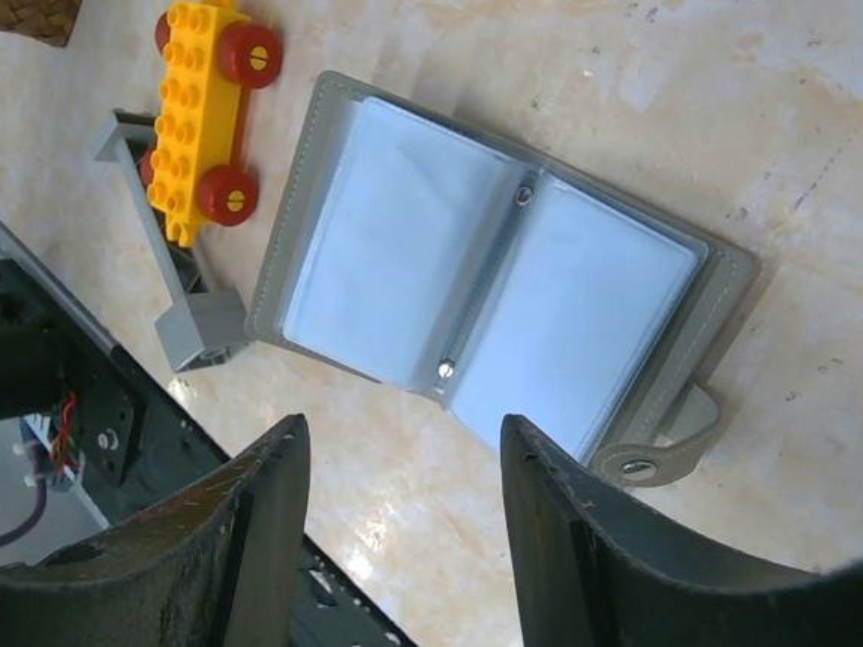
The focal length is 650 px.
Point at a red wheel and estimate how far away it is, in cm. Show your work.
Pixel: (247, 48)
Opposite edges: (218, 40), (279, 68)
Apparent span = sqrt((279 - 218)^2 + (68 - 40)^2) = 67 px
Actual span: about 2.8 cm
Distance = focal length * actual span / apparent span = 650 * 2.8 / 67 = 27.2 cm
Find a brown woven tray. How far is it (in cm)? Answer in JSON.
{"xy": [23, 3], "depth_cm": 34.9}
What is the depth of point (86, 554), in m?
0.072
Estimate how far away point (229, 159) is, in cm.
31.0
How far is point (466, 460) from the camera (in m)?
0.263
